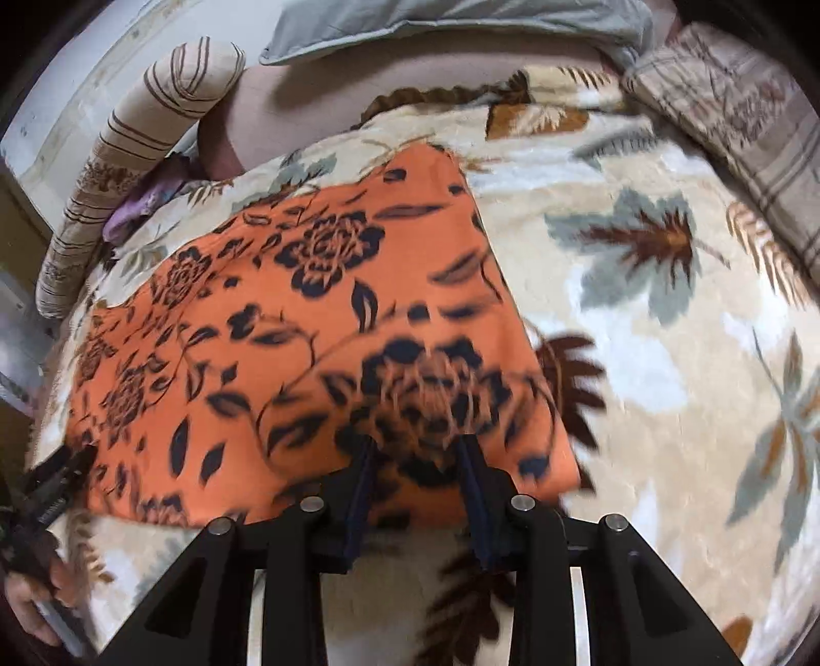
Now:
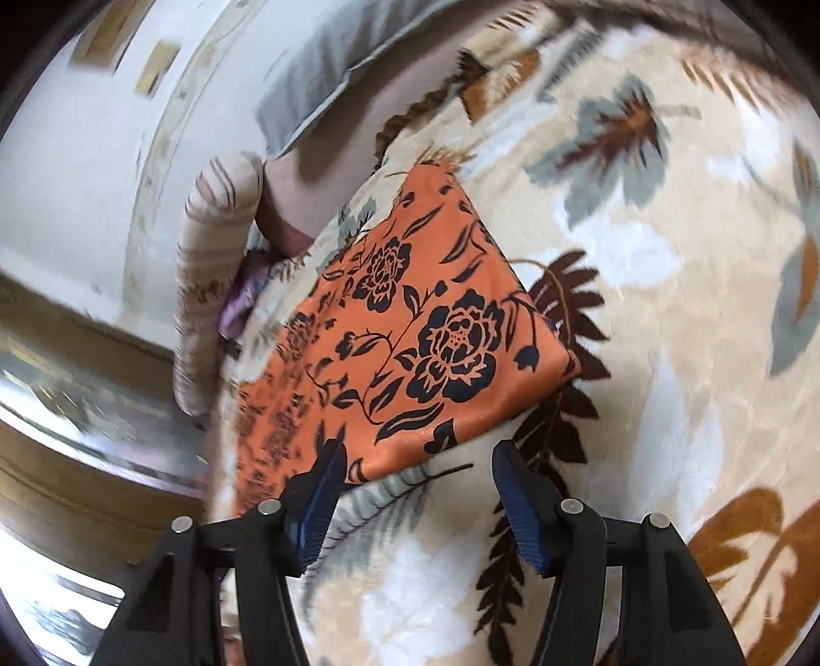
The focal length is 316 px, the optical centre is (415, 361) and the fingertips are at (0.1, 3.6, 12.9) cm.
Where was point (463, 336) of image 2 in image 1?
[444, 401]
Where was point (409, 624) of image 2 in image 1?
out of view
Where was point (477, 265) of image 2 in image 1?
[483, 308]
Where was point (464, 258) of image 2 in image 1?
[465, 291]
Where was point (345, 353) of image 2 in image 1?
[240, 332]
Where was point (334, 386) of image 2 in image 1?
[213, 374]
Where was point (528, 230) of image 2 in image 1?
[532, 286]
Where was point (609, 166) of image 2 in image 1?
[639, 267]
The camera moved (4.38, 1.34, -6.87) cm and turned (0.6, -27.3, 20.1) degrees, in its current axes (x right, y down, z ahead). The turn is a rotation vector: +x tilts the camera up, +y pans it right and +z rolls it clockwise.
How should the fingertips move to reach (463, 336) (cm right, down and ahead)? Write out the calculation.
In image 1: (444, 401)
Lens distortion: small
Without the rotation = (444, 401) rotated by (-0.6, 27.3, -20.1) degrees = (630, 367)
Disparity in x = 630 - 463 = 167 px
Pixels from centre = 630 - 415 = 215 px
Depth = (focal length * move right - pixels from centre * move ahead) / disparity = (316 * 4.38 - 215 * (-6.87)) / 167 = (1384.08 - (-1477.05)) / 167 = 2861.13 / 167 = 17.1 cm
Right of the camera = (x - centre x) * depth / focal length = (463 - 415) * 17.1 / 316 = 2.6 cm
Down from the camera = (y - centre y) * depth / focal length = (336 - 361) * 17.1 / 316 = -1.4 cm
Offset = (right, down, depth) - fingertips = (2.6, -1.4, 17.1) - (0.1, 3.6, 12.9) = (2.5, -5.0, 4.2) cm
Between the fingers? no
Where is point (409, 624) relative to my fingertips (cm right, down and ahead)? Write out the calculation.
In image 1: out of view, so can't triangulate
Estimated depth: about 14.7 cm
Right of the camera: about -0.4 cm
Down from the camera: about 16.6 cm
Offset = (right, down, depth) - fingertips = (-0.4, 16.6, 14.7) - (0.1, 3.6, 12.9) = (-0.5, 13.0, 1.8) cm
Between the fingers? no
